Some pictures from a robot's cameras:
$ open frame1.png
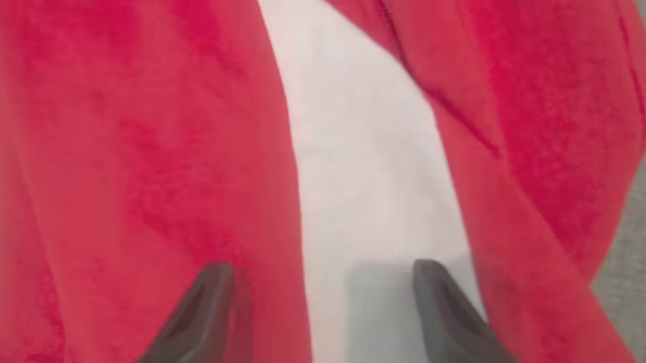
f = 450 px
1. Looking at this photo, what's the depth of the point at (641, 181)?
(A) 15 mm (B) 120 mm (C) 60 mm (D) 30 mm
B
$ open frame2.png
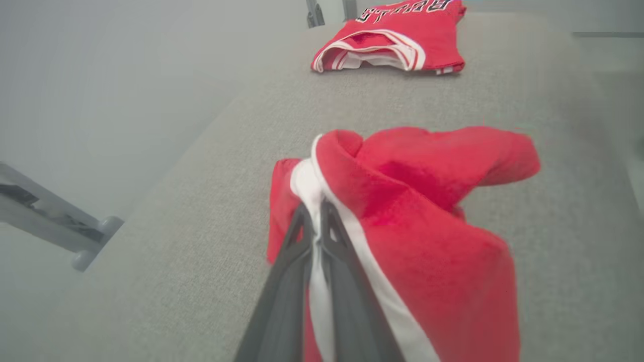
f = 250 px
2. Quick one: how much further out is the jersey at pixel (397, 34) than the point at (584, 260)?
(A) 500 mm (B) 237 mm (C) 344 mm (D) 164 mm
D
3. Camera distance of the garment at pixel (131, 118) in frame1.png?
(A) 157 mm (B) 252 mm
A
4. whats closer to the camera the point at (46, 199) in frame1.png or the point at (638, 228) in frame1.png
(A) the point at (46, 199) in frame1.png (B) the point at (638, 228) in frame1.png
B
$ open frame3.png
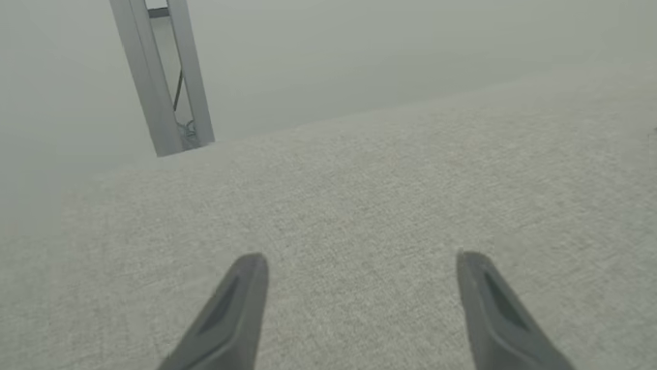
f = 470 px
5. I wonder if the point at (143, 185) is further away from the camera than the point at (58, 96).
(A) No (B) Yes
A
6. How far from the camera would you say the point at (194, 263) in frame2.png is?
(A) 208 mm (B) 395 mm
A
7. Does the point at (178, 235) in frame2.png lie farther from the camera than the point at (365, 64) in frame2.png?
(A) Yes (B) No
B
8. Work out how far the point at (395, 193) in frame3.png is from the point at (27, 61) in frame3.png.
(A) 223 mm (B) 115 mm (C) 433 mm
C
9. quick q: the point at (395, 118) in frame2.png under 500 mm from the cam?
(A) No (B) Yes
B
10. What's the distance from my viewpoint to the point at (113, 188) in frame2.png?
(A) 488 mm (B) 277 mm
A
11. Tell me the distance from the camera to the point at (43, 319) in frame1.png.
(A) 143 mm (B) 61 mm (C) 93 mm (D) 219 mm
A
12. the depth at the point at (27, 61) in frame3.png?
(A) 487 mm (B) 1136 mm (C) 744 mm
A
